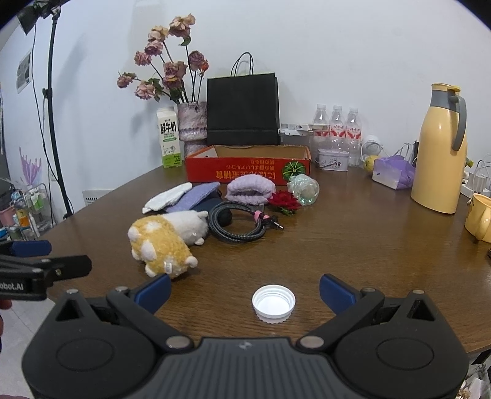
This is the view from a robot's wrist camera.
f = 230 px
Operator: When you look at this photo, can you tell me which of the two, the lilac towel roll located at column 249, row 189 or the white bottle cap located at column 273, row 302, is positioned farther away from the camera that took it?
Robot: The lilac towel roll.
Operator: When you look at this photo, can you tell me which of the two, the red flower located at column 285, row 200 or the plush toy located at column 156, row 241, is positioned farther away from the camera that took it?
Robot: The red flower.
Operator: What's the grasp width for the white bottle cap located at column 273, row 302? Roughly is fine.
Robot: Around 4 cm.
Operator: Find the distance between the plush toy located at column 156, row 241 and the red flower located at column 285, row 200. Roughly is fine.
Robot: Around 25 cm.
